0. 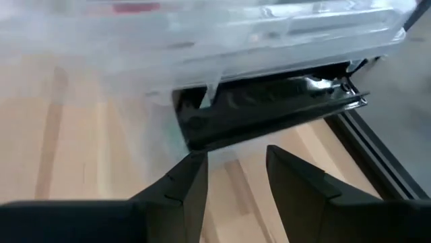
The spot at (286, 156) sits 92 mm from the camera.
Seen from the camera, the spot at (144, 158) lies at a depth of 209 mm.
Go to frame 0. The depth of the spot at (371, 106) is 1486 mm.
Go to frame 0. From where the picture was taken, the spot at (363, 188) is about 237 mm away.
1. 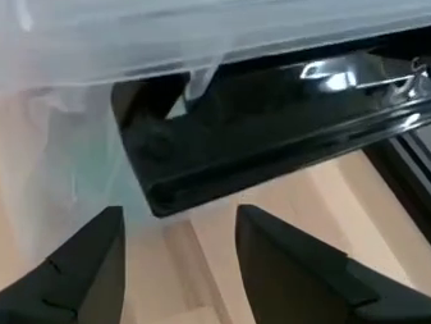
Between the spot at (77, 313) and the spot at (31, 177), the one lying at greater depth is the spot at (31, 177).
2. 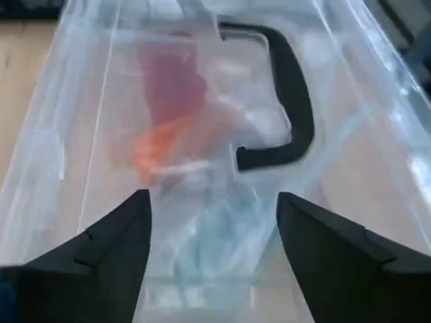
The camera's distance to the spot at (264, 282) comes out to 250 mm.
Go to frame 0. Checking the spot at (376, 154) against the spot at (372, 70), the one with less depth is the spot at (376, 154).
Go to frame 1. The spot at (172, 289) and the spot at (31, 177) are 91 mm apart.
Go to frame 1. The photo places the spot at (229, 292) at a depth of 208 mm.
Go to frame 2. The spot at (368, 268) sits 65 mm from the camera.
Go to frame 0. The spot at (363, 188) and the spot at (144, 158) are 234 mm apart.
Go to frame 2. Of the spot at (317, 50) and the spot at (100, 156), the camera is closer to the spot at (100, 156).
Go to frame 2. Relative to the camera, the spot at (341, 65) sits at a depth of 413 mm.
